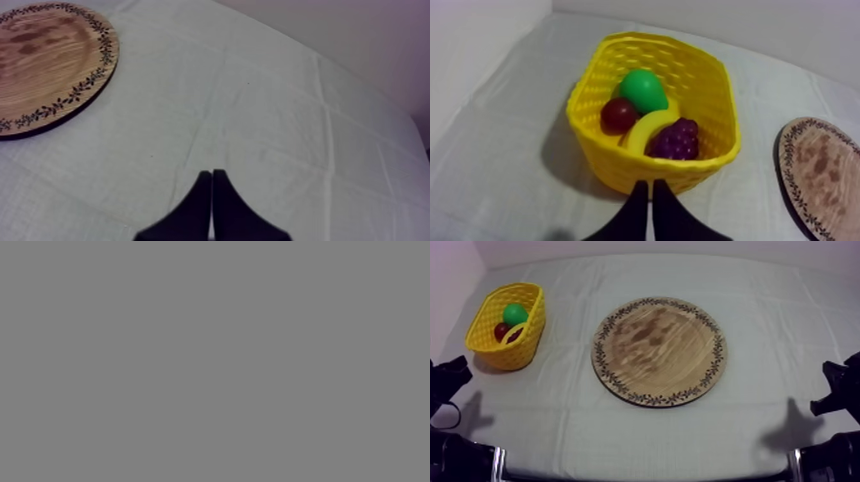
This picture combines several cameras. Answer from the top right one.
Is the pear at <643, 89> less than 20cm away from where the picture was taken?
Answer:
No
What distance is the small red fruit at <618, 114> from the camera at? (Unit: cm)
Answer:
About 33.5cm
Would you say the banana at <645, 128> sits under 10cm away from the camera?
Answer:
No
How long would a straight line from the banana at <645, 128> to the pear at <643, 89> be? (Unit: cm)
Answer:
About 5.9cm
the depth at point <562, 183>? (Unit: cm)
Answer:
About 28.7cm
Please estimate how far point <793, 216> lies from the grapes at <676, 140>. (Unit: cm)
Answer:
About 21.3cm
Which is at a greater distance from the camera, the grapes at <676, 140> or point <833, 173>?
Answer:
Point <833, 173>
